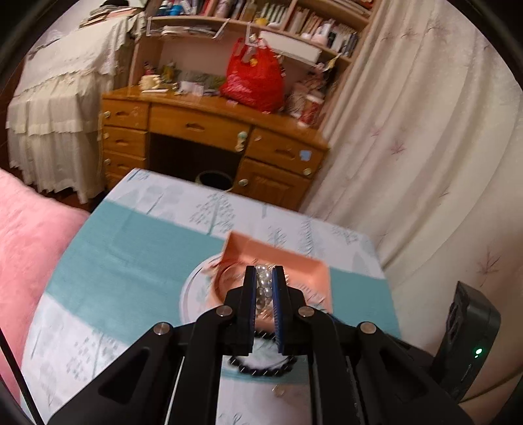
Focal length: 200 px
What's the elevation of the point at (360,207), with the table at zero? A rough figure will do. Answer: It's 2 cm up.
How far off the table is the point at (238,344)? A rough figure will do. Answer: Its height is 20 cm.
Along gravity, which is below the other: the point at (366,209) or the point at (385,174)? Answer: It's the point at (366,209).
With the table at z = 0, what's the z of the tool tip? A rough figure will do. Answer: The tips are 17 cm up.
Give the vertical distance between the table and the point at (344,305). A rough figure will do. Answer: Its height is 0 cm.
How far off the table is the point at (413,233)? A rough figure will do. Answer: It's 12 cm up.
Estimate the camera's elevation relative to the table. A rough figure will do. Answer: The camera is at 28 cm.
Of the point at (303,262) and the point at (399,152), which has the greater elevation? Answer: The point at (399,152) is higher.
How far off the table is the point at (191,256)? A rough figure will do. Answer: It's 0 cm up.
